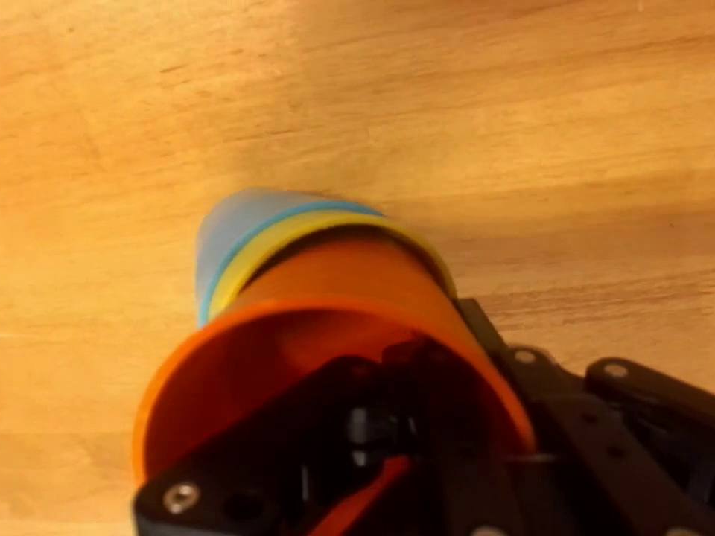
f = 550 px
how far away is the spot at pixel (625,475) from the camera in this shot -> 3.2 inches
What's the distance from my viewpoint to the spot at pixel (640,78)? -> 8.1 inches
From the camera's point of view, is the spot at pixel (604,39) or the spot at pixel (48,514) farther away? -> The spot at pixel (48,514)
Give me the depth of the spot at pixel (344,109). -> 9.0 inches
